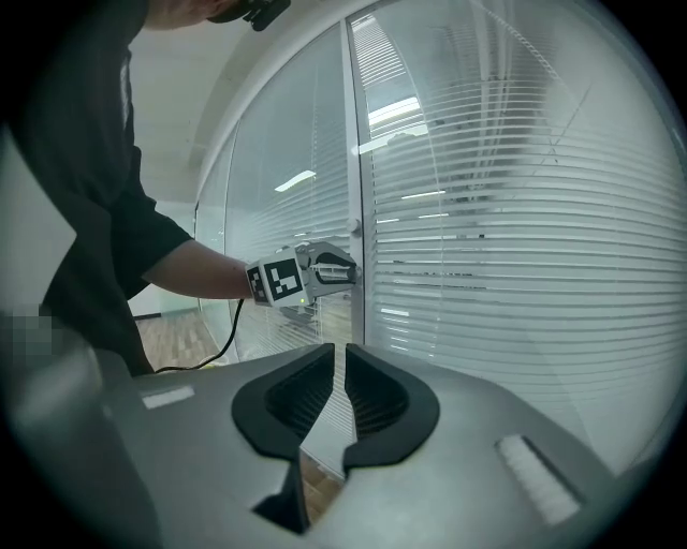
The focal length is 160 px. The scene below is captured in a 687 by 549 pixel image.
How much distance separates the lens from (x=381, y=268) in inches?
13.69

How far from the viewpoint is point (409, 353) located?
0.323 m

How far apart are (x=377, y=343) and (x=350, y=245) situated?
0.791ft

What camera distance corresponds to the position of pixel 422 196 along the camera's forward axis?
0.285m

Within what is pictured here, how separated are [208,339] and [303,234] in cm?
176.9

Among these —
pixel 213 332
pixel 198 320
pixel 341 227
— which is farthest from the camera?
pixel 198 320

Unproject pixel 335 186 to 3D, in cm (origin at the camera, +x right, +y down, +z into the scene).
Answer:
(-2.2, -21.3, 38.0)

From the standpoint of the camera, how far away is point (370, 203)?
0.338 metres

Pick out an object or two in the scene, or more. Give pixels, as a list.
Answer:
- glass (342, 359)

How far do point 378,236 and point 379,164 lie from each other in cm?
16.4

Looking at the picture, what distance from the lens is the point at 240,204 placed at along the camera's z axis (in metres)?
0.711

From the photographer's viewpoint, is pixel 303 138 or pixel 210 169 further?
pixel 210 169

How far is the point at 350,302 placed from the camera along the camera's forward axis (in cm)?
37.8

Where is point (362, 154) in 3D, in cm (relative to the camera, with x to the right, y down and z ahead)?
(4.3, -27.2, 33.3)

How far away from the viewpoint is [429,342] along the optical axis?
0.976ft

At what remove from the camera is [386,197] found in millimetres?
322

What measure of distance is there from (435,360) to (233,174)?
1285 millimetres

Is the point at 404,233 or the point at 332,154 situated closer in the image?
the point at 404,233
